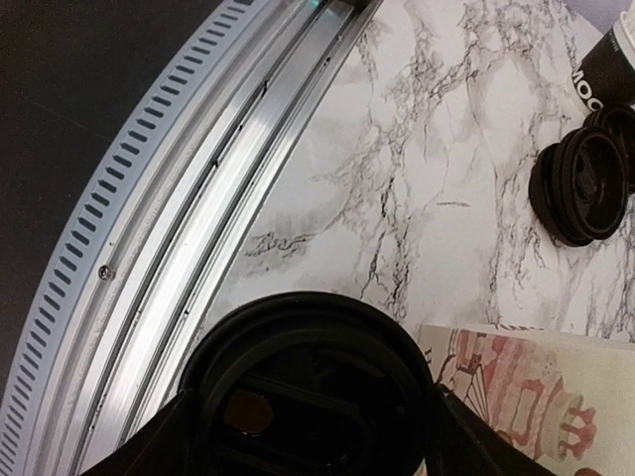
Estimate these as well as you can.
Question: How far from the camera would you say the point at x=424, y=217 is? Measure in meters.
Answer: 0.232 m.

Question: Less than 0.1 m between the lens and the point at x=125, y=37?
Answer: No.

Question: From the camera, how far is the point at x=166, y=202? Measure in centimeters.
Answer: 21.9 cm.

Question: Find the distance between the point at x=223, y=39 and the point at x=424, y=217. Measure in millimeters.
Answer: 214 mm.

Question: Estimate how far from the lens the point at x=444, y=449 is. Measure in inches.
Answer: 3.1 in.

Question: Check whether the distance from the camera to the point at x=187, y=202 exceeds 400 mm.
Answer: No.

